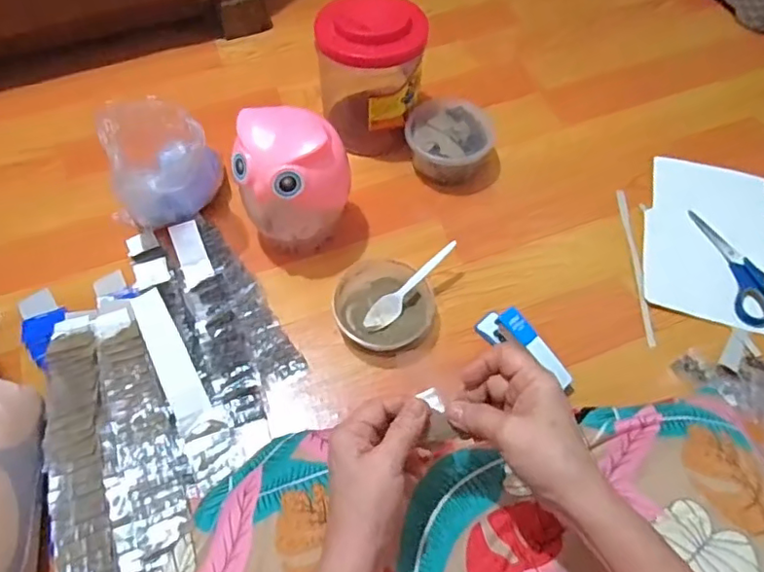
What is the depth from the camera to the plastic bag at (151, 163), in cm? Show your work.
Edges: (145, 98), (180, 222)
Real size parallel to the image plane ≈ 15.6 cm
Size in pixels = √((180 − 145)² + (222 − 98)²) = 129 px
Focal length ≈ 570 px
Depth = focal length × real size ÷ size in pixels = 570 × 15.6 ÷ 129 = 68.9 cm
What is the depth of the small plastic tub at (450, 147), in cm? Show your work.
Edges: (405, 140), (495, 140)
Real size parallel to the image plane ≈ 12.6 cm
Size in pixels = 495 − 405 = 90 px
Depth = focal length × real size ÷ size in pixels = 570 × 12.6 ÷ 90 = 79.8 cm
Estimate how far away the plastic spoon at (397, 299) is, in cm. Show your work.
Edges: (455, 241), (367, 329)
Real size parallel to the image plane ≈ 14.7 cm
Size in pixels = √((455 − 367)² + (329 − 241)²) = 124 px
Depth = focal length × real size ÷ size in pixels = 570 × 14.7 ÷ 124 = 67.6 cm
